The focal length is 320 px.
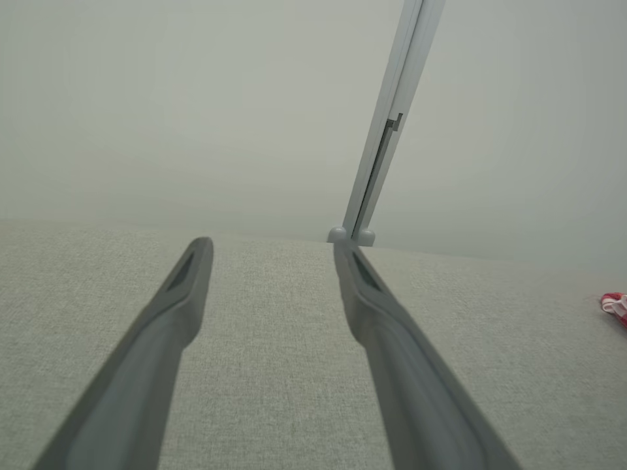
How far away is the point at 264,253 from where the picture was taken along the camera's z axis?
38.7 cm

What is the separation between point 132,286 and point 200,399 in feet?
0.455

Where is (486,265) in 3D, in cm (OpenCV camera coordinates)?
(24.0, 4.2, 46.8)

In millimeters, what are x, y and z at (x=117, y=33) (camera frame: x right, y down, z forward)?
(-330, -343, 493)

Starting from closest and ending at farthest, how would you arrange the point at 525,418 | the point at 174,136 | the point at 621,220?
the point at 525,418 → the point at 174,136 → the point at 621,220

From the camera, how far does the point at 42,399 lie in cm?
18.8

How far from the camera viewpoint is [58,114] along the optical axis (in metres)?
0.546

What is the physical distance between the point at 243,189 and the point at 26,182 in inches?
18.23

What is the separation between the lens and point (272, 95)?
1.900 ft

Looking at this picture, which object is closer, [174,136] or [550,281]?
[550,281]

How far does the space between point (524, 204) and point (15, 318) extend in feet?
3.009

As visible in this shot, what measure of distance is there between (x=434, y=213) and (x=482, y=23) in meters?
0.378

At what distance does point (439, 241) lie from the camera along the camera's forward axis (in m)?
0.807

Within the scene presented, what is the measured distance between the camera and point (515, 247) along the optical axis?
836 mm

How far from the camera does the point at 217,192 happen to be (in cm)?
66.5

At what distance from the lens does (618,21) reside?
58.8cm

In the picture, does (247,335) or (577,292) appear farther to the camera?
(577,292)

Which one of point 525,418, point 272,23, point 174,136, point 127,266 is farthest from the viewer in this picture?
point 174,136

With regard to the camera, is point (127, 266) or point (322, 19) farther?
point (322, 19)

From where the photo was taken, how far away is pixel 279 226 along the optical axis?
28.53 inches

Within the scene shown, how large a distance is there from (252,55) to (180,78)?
13.6cm

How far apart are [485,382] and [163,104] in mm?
625

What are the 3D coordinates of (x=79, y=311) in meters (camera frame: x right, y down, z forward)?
(-0.198, 0.065, 0.252)
